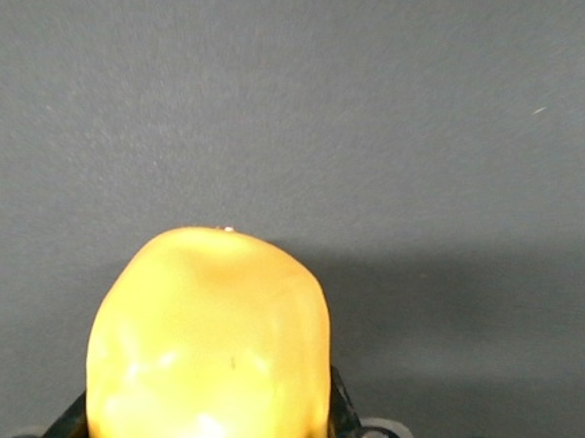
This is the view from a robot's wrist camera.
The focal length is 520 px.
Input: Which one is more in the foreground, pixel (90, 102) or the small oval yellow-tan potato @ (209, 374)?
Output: The small oval yellow-tan potato @ (209, 374) is nearer.
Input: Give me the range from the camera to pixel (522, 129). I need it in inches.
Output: 7.4 in or so.
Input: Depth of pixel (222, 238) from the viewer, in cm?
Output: Estimated at 14.3 cm.
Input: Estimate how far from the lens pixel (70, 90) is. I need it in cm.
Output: Estimated at 18.5 cm.
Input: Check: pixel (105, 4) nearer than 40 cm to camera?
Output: Yes.
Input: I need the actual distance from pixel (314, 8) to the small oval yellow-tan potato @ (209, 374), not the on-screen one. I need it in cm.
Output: Approximately 13.2 cm.
